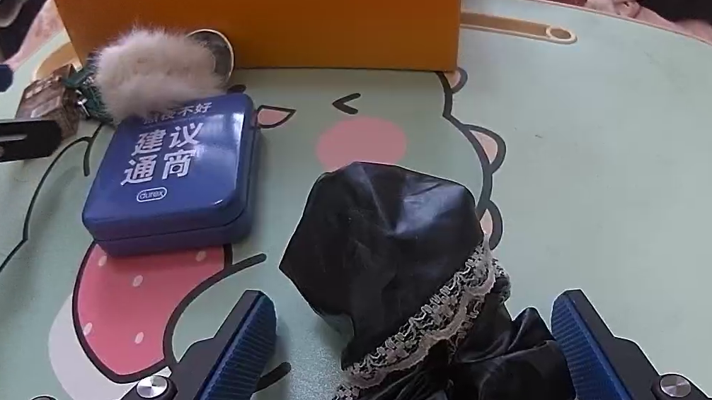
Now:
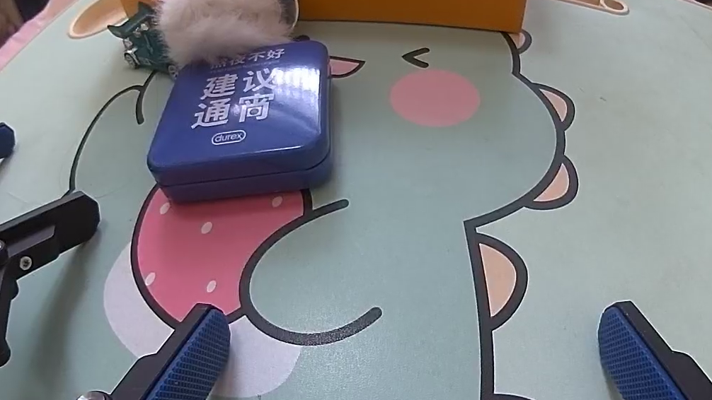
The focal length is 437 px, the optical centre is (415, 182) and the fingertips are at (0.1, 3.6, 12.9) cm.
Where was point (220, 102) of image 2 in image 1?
[148, 158]
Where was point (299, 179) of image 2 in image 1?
[219, 234]
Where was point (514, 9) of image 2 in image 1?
[447, 48]
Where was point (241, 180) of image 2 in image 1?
[166, 236]
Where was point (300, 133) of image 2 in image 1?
[218, 190]
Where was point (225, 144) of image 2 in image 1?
[148, 201]
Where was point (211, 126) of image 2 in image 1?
[137, 183]
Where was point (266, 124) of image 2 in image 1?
[186, 181]
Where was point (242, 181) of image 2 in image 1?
[167, 237]
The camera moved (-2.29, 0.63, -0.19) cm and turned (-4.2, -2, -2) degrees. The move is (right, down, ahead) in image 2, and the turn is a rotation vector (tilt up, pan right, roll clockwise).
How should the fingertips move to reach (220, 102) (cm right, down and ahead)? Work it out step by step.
In image 1: (148, 158)
Lens distortion: too large to triangulate
Estimated depth: about 14.2 cm
Right of the camera: about -6.9 cm
Down from the camera: about -2.9 cm
Offset = (right, down, depth) - fingertips = (-6.9, -2.9, 14.2) - (0.1, 3.6, 12.9) = (-7.0, -6.5, 1.3) cm
Between the fingers? no
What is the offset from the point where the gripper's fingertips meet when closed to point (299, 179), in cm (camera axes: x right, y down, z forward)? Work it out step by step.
In image 1: (219, 234)
Lens distortion: too large to triangulate
Estimated depth: about 14.0 cm
Right of the camera = (x - centre x) * depth / focal length = (299 - 415) * 14.0 / 437 = -3.7 cm
Down from the camera = (y - centre y) * depth / focal length = (179 - 182) * 14.0 / 437 = -0.1 cm
Offset = (right, down, depth) - fingertips = (-3.7, -0.1, 14.0) - (0.1, 3.6, 12.9) = (-3.8, -3.7, 1.1) cm
Between the fingers? no
